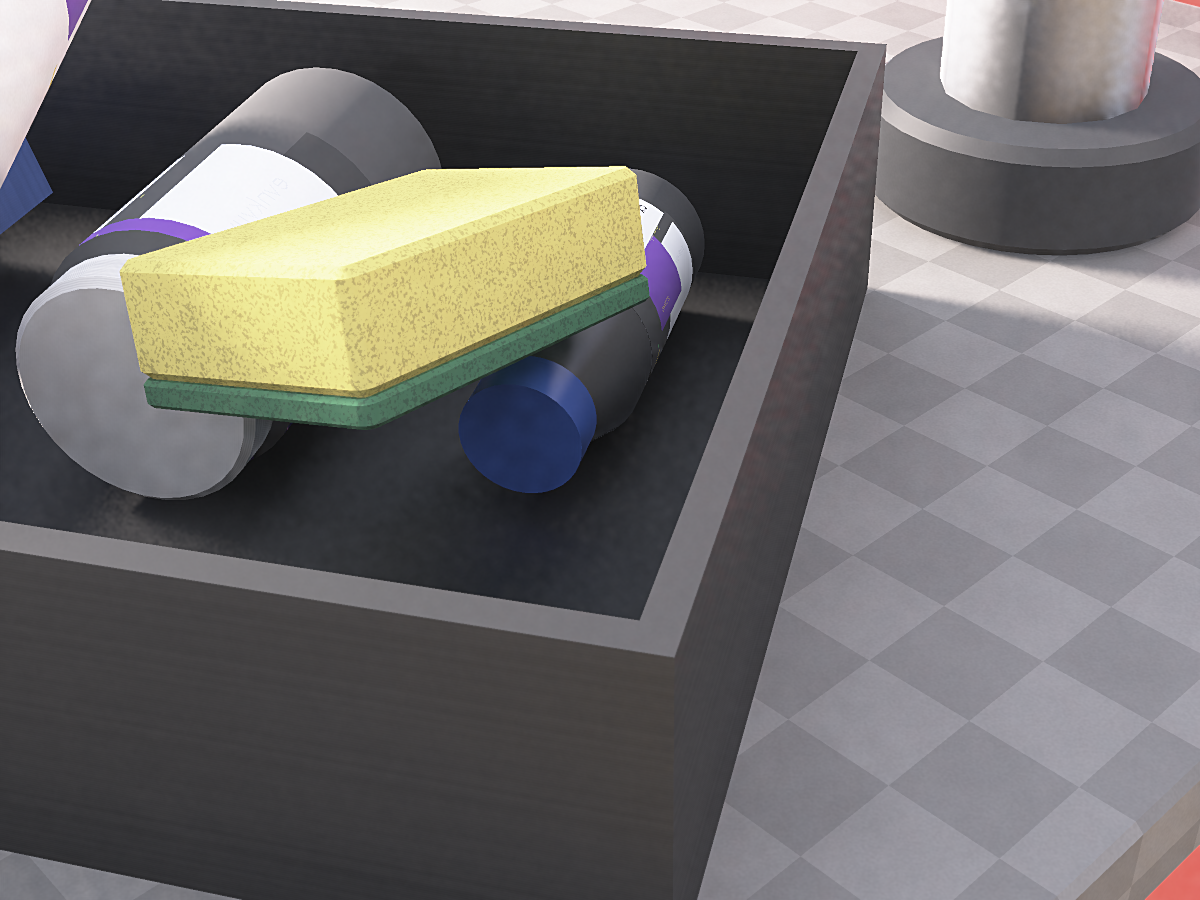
Question: Okay, the spot at (762, 219) versus the sponge at pixel (385, 293): which one's closer to the camera?
Answer: The sponge at pixel (385, 293), I think.

Question: Okay, the spot at (1162, 46) versus the spot at (1135, 663): which one's closer to the camera?
Answer: The spot at (1135, 663), I think.

Question: Okay, the spot at (87, 547) versus the spot at (453, 178): which one's closer to the camera?
Answer: The spot at (87, 547), I think.

Question: How much distance separates the camera from the spot at (1075, 522)? Measure in millimetres.
Answer: About 393 mm from the camera.

Question: what depth is the spot at (460, 506) at
Measure in millimetres.
Answer: That's 398 mm.

Question: Between the spot at (762, 219) and the sponge at pixel (385, 293), how far is it? Measure in millimetres.
Answer: About 200 mm.

Question: If you stretched a string from the spot at (1162, 46) straight to the spot at (1135, 663), how long would it be? Measure in millimetres.
Answer: 380 mm

